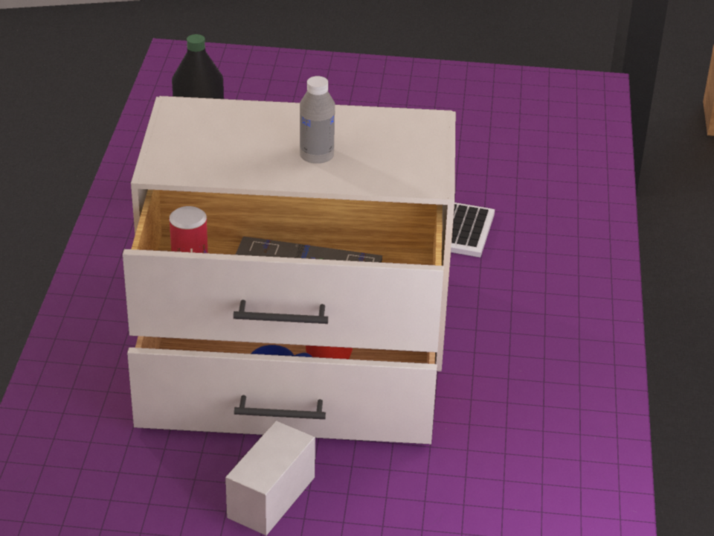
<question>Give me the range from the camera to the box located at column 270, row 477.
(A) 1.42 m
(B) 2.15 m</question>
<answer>B</answer>
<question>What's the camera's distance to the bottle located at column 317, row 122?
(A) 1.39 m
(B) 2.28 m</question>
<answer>B</answer>
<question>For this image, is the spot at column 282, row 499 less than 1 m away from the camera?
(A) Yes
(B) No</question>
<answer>B</answer>
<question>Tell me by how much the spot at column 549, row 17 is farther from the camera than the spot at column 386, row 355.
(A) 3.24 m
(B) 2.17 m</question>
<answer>B</answer>
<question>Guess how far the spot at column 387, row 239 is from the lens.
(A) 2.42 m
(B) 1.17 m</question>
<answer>A</answer>
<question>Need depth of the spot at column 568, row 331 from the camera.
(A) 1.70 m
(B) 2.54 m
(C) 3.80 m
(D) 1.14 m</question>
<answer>B</answer>
